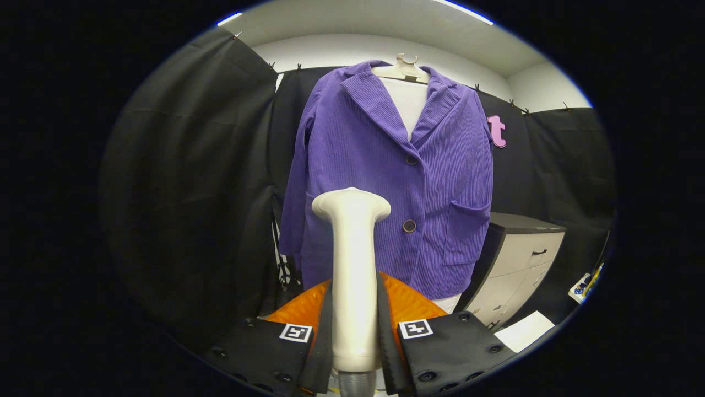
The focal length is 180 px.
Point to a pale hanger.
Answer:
(405, 69)

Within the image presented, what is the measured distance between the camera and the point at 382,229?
312 millimetres

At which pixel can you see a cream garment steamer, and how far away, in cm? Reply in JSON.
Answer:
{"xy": [352, 264], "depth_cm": 12.2}

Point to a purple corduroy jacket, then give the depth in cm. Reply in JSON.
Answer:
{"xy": [435, 182], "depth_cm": 30.0}

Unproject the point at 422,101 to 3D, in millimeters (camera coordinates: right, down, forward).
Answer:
(141, -260, 311)

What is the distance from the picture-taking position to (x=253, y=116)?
79.3 centimetres

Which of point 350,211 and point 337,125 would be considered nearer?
point 350,211

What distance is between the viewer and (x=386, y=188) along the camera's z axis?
12.12 inches

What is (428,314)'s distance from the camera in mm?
76

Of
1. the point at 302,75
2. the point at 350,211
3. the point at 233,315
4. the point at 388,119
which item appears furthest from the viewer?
the point at 302,75

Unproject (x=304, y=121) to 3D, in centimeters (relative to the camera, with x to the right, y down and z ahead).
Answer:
(-10.1, -18.5, 30.2)

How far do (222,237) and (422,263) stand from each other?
0.87 meters

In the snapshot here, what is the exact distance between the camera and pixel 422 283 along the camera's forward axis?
0.992 feet

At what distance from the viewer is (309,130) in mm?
313

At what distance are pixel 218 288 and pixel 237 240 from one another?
1.087 feet

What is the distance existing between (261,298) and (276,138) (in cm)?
121.3

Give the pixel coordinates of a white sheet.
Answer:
(526, 330)

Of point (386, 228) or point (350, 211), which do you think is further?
point (386, 228)

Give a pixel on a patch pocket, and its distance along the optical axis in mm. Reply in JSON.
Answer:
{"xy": [467, 231], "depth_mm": 306}

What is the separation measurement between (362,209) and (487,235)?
410mm

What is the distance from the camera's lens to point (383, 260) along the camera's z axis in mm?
312

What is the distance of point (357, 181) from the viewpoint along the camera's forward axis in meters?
0.31

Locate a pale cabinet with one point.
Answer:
[523, 264]
